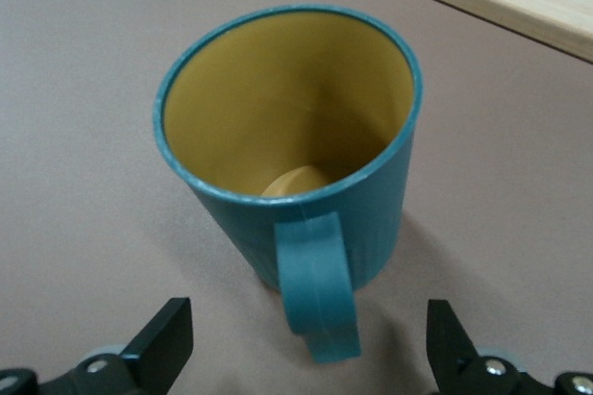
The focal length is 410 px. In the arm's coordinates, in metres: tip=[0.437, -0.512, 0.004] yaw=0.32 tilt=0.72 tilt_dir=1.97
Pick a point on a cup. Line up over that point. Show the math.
Cup: pixel (291, 124)
Where the gripper would land: (309, 322)
Offset right in the picture: about -0.006 m
Offset up in the picture: about 0.081 m
Picture right, in the arm's axes = (cos(yaw), sin(yaw)) = (cos(0.32), sin(0.32)) = (0.949, 0.315)
Picture up, in the arm's axes = (-sin(yaw), cos(yaw)) = (-0.315, 0.949)
Move = offset right * picture right + offset up * picture up = -0.006 * (0.949, 0.315) + 0.081 * (-0.315, 0.949) = (-0.031, 0.075) m
New position = tip + move = (0.437, -0.512) + (-0.031, 0.075) = (0.406, -0.437) m
Distance to move = sqrt((-0.031)^2 + 0.075^2) = 0.081 m
Lined up already (within 0.02 m)? 0.081 >= 0.02, so no
